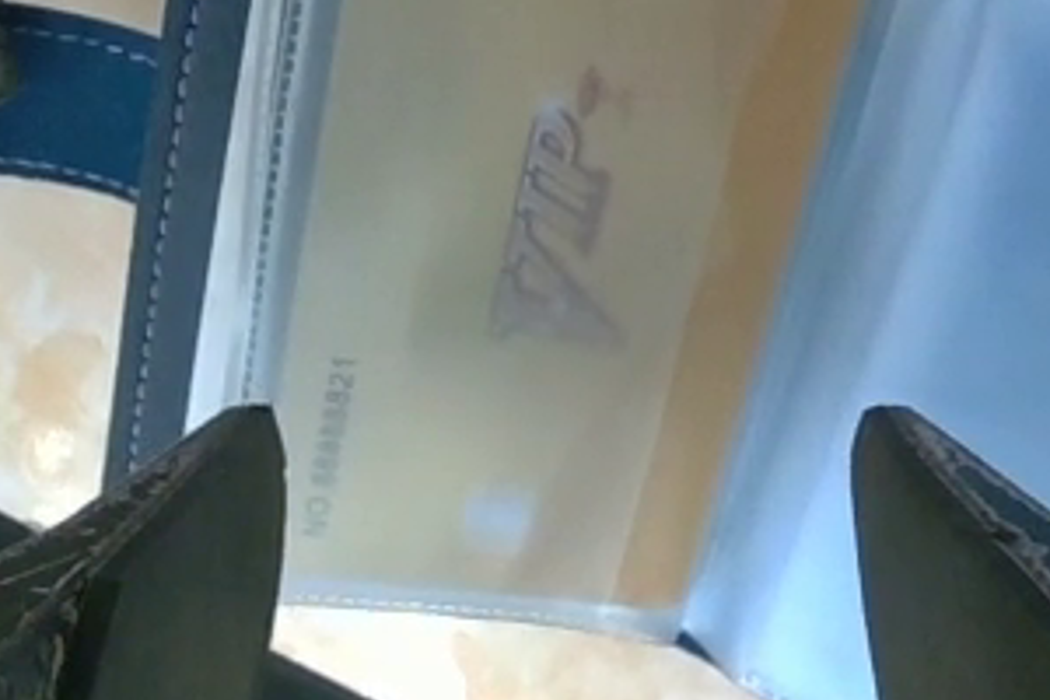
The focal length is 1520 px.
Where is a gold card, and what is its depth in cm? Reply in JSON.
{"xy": [589, 57], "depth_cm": 16.5}
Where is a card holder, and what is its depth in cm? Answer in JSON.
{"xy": [684, 145], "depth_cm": 16.9}
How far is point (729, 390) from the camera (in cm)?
17.9
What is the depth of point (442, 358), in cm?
17.8
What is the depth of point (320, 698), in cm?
24.0
